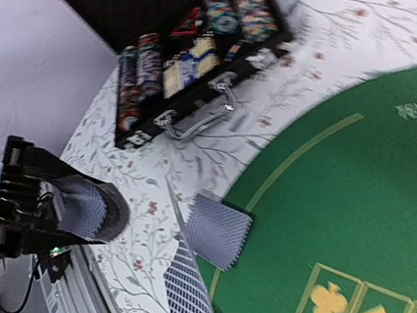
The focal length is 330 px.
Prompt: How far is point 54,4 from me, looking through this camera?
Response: 58.5 centimeters

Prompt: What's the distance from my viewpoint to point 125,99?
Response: 48.9 centimeters

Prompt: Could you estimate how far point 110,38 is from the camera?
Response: 58.9 centimeters

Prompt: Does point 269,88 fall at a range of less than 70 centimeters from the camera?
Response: yep

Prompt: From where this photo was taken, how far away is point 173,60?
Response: 48.4 centimeters

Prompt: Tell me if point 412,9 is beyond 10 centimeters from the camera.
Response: yep

